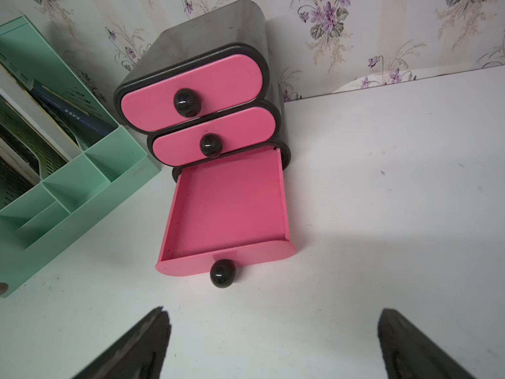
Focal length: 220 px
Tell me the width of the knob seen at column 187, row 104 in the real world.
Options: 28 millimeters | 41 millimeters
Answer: 28 millimeters
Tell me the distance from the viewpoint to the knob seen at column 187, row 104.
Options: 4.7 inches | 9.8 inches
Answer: 9.8 inches
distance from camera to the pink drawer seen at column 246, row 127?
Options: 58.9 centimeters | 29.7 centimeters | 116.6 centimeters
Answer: 29.7 centimeters
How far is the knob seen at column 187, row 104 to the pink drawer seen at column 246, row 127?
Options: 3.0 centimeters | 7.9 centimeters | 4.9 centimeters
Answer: 7.9 centimeters
